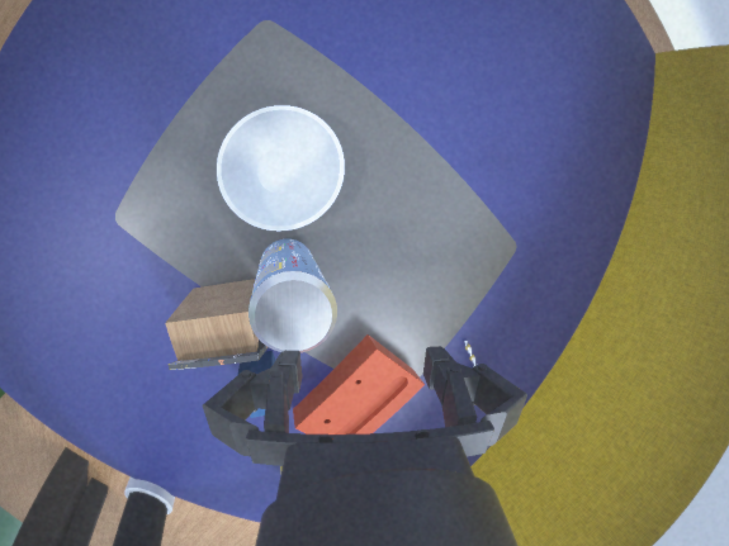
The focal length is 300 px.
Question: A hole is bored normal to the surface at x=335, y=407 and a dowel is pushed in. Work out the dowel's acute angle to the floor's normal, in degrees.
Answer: 0

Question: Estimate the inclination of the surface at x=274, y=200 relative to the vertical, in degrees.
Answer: 53

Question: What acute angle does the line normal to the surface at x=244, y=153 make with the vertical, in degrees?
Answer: 45

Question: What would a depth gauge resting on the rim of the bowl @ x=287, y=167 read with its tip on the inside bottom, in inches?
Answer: 1.5

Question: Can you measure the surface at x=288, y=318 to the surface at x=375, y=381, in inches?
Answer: 7.3

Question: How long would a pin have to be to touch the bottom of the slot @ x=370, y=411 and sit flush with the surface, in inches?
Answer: 0.3

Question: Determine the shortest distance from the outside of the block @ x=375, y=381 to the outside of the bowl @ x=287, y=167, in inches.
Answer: 5.8

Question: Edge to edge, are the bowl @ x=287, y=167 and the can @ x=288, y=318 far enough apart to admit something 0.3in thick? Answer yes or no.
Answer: Yes

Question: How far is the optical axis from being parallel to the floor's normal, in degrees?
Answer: 22

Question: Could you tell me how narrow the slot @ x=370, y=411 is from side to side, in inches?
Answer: 0.8

